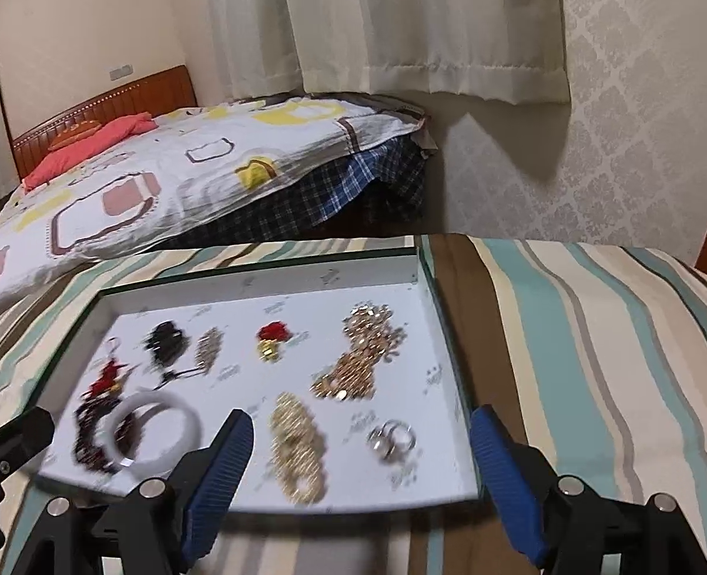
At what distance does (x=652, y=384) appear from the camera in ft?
0.627

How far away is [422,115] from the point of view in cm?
83.3

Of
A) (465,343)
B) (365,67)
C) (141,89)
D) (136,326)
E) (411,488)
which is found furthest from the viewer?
(141,89)

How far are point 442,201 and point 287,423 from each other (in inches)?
35.03

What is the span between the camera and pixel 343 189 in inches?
31.00

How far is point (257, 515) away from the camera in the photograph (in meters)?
0.134

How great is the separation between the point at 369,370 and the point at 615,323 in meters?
0.209

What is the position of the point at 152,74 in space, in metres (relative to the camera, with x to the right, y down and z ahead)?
(-1.435, -1.573, 1.971)

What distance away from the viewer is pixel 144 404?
0.721ft

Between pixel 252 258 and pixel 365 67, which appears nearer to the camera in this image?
pixel 252 258

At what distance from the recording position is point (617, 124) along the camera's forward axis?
49.1 centimetres

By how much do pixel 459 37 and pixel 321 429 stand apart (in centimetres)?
77.1

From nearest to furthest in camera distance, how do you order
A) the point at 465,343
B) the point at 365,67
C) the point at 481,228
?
the point at 465,343 < the point at 365,67 < the point at 481,228

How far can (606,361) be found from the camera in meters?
0.216

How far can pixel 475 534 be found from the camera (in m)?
0.141

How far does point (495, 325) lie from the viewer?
255 millimetres

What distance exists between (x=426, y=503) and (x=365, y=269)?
0.206 metres

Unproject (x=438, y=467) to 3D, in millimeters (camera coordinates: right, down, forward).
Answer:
(47, 98, 176)

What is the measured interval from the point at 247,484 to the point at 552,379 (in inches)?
8.12

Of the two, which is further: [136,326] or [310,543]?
[136,326]

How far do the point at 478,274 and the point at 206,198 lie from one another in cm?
54.6

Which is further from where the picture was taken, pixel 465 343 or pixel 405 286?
pixel 405 286

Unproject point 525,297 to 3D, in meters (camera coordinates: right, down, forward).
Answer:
(0.141, 0.006, 0.273)
